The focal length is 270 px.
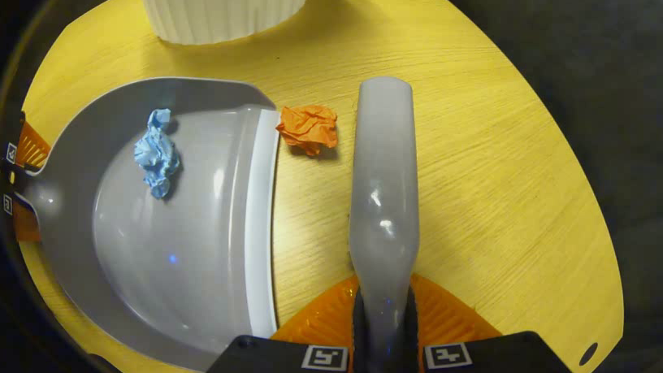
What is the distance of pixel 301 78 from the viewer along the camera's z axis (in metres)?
0.188

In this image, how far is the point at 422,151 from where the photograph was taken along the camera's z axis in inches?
6.92

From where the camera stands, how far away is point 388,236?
0.348ft

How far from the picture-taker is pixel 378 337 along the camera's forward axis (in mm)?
90

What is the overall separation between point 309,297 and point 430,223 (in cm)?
8.9

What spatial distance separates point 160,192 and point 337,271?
127mm

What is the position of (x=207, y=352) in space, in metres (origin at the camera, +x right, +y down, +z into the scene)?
(-0.083, 0.114, 0.120)

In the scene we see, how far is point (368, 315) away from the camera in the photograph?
0.321 ft

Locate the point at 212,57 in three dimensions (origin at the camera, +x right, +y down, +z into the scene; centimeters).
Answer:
(-10.8, -12.4, 19.1)

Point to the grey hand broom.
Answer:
(383, 168)

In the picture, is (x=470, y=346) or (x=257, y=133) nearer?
(x=470, y=346)

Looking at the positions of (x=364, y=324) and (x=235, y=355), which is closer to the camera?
(x=235, y=355)

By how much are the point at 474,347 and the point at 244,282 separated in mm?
124

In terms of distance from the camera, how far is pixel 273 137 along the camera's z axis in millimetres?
169

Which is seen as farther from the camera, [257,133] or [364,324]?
[257,133]

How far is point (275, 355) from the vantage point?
0.065m

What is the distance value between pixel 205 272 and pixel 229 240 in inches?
1.12

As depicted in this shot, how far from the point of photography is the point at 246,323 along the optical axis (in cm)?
13.2
